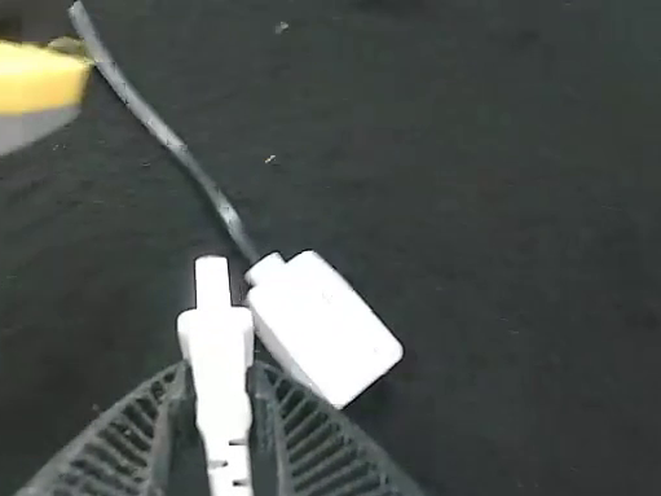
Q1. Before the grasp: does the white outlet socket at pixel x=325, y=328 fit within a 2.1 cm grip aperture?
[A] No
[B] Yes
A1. A

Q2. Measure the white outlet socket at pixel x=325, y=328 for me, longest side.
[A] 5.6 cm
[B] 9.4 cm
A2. A

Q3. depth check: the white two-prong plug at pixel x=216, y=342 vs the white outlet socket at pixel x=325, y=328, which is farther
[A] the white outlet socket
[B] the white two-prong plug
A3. A

